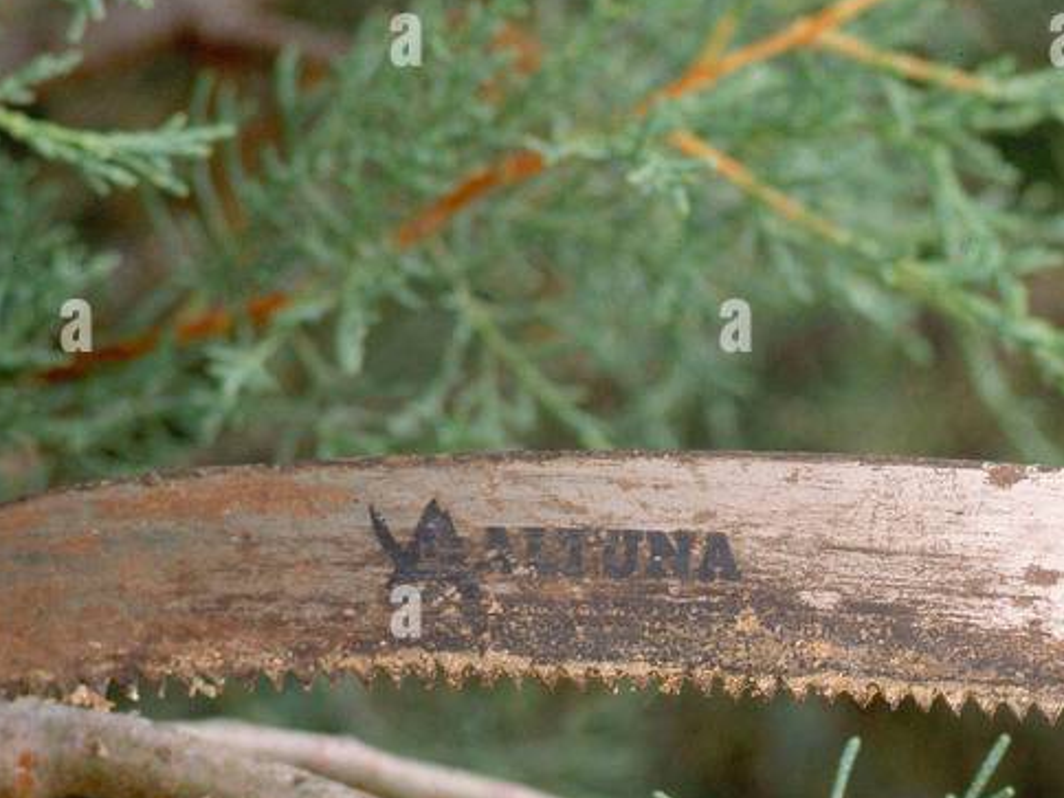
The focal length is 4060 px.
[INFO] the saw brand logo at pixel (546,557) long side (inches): 2.0
